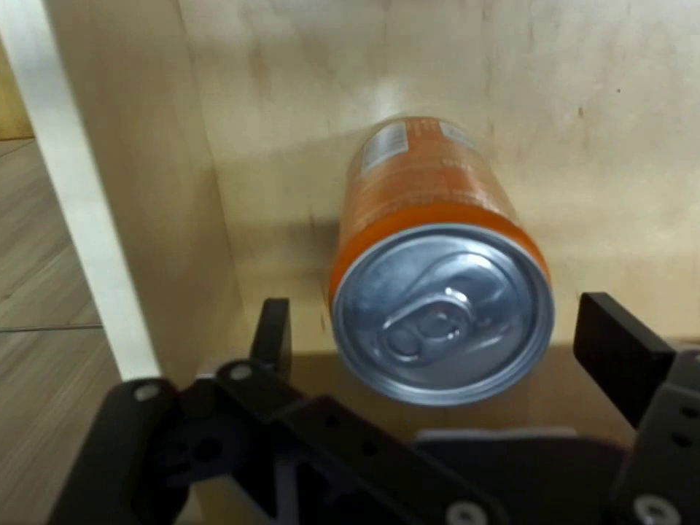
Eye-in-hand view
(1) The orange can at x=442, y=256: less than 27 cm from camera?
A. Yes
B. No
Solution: A
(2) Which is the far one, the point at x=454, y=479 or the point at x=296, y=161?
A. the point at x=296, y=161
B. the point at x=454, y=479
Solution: A
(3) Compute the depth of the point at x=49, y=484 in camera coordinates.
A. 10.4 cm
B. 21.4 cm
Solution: B
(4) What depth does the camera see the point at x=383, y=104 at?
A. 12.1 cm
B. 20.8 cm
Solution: B
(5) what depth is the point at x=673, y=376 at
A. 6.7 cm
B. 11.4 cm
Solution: B
